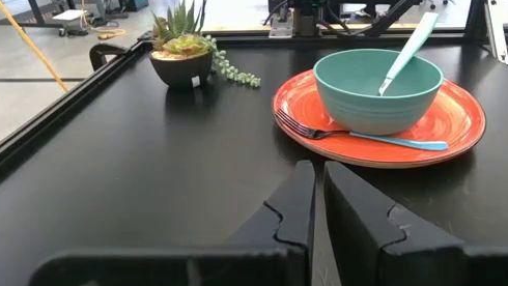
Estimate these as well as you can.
(1) how much to nudge the hand left or right for the teal-handled fork near x=371, y=136
[a] 8.7 centimeters to the left [b] 8.7 centimeters to the right
Solution: b
(2) Check the distance from my fingertips to the teal-handled spoon near x=410, y=48.
[a] 38.4 centimeters [b] 67.4 centimeters
Solution: a
(3) How far forward must the end effector still travel before its fingertips draw level with the teal-handled fork near x=371, y=136?
[a] 18.8 centimeters [b] 27.7 centimeters
Solution: b
